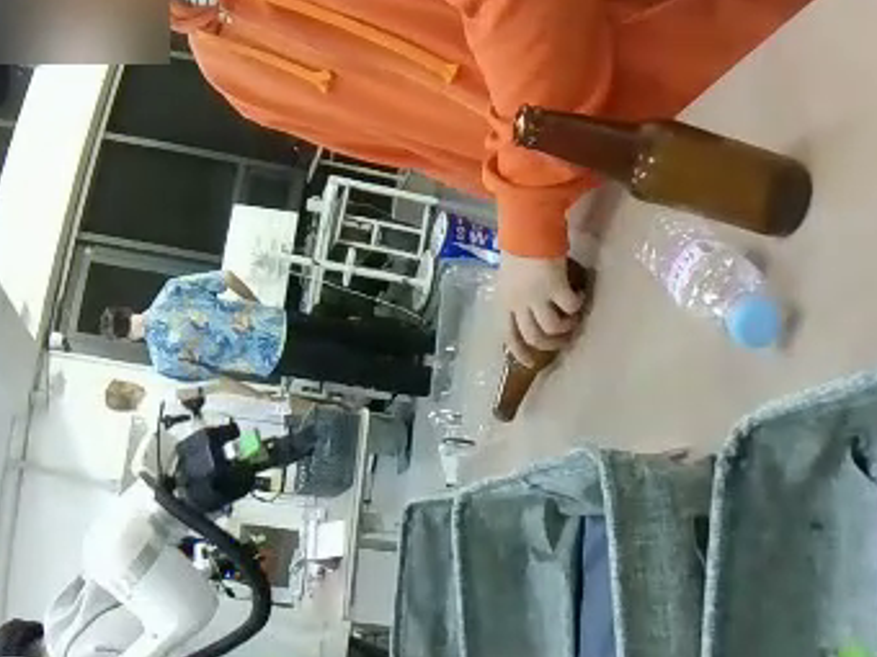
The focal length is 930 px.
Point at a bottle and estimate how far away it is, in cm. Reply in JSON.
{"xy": [689, 168], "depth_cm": 54.2}
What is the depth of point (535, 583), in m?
0.817
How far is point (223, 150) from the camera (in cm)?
583.9
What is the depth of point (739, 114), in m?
0.675
